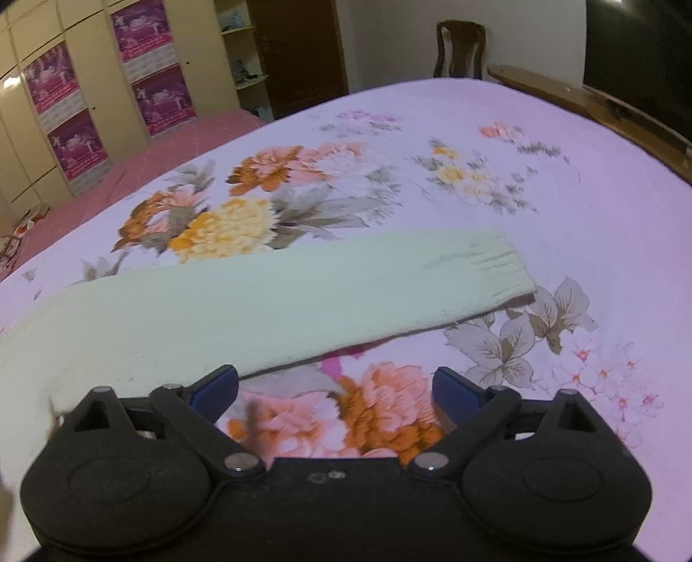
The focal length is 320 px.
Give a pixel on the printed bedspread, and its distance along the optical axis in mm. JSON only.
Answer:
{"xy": [476, 164], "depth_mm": 295}

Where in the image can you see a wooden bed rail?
(597, 108)

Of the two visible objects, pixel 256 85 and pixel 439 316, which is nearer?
pixel 439 316

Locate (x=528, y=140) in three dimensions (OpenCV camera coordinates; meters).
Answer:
(0.239, -0.196, 0.324)

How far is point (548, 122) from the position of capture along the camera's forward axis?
0.361 metres

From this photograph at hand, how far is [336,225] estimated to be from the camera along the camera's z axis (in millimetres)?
262

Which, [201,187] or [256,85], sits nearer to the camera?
[201,187]

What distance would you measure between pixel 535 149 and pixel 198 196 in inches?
16.11

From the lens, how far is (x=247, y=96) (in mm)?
2330

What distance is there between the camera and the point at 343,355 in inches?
7.25

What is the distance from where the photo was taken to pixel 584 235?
0.701 feet

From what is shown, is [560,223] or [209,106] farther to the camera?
[209,106]

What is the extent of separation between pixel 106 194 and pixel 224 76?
1.408 m

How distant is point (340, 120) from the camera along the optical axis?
1.379 ft

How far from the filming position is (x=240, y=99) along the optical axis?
89.62 inches

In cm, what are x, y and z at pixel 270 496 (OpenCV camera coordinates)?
(-1.2, 3.5, 4.7)

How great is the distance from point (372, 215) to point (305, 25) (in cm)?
316.7

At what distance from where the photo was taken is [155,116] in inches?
71.56

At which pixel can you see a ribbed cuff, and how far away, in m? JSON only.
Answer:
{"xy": [498, 264], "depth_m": 0.208}

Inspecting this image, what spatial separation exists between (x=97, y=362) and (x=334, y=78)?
339.9cm
